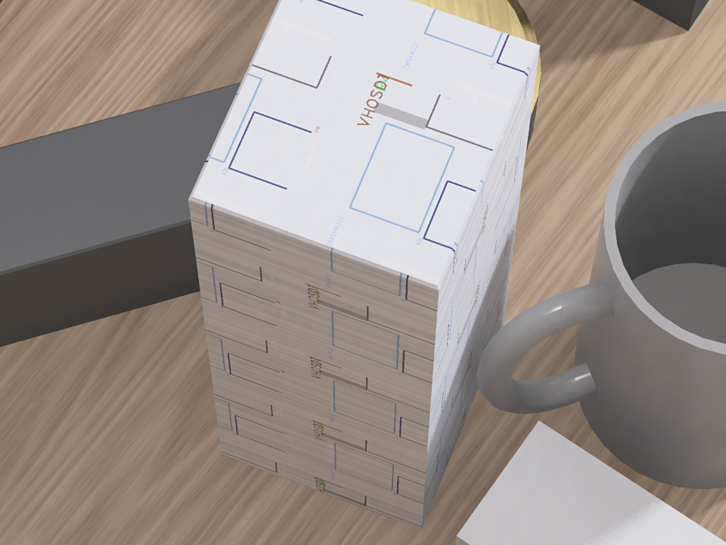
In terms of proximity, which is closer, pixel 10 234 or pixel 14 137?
pixel 10 234

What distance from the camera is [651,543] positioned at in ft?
2.663

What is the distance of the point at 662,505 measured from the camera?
81.6cm

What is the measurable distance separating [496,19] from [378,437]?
158 millimetres

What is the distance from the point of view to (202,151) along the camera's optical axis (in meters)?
0.849

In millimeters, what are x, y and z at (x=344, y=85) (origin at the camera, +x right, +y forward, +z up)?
(-5, 704, 46)

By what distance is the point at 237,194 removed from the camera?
2.273 ft

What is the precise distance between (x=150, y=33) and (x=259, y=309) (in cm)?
20.7

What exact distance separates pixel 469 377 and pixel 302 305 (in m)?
0.121

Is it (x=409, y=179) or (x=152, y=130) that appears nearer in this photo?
(x=409, y=179)

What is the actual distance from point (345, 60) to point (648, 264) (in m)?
0.206

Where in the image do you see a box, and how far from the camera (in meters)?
(361, 243), 0.688 meters

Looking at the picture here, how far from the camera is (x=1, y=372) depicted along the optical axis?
88.1 cm

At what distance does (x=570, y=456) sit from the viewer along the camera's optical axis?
821 mm

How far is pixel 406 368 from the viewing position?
0.741 meters

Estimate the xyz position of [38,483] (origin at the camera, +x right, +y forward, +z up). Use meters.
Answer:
(-0.098, 0.867, -0.064)

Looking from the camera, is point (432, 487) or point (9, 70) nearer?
point (432, 487)

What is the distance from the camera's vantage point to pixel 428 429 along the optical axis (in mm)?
777
